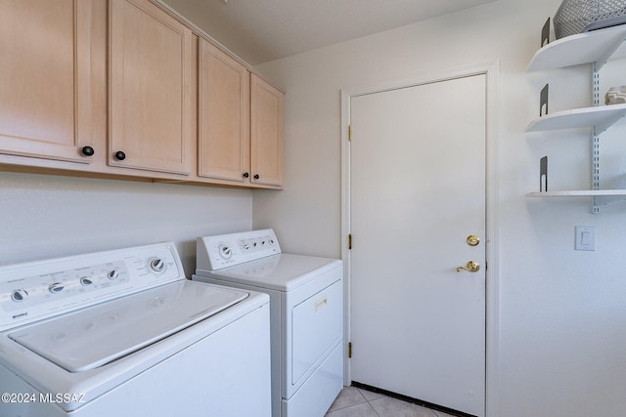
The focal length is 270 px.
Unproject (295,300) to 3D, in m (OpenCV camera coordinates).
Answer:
(-0.09, 0.46, 1.35)

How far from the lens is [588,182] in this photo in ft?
4.55

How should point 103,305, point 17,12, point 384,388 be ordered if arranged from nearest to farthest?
point 17,12 < point 103,305 < point 384,388

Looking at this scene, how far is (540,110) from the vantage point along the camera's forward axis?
56.3 inches

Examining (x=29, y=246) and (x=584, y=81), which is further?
(x=584, y=81)

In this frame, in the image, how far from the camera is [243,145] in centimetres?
174

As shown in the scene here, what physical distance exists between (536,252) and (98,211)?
232 centimetres

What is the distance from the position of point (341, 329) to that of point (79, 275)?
1519 millimetres

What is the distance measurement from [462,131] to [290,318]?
1483 mm

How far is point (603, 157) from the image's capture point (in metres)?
1.35

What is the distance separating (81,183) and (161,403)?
1076mm

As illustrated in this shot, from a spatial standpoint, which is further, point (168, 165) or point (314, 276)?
point (314, 276)

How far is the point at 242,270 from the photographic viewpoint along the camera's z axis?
5.10 feet

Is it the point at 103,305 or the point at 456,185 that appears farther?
the point at 456,185

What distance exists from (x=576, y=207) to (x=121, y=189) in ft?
7.87

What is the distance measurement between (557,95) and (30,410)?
94.6 inches

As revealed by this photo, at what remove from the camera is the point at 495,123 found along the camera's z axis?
1551 millimetres

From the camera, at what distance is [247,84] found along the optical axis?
1768 mm

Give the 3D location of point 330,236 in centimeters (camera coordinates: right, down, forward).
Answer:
(13, 22, 203)

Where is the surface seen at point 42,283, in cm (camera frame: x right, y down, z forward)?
(-97, 27, 96)

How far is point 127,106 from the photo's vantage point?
110 centimetres

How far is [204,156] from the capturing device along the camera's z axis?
146 cm

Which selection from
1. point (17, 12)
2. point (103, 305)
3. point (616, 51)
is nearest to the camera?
point (17, 12)
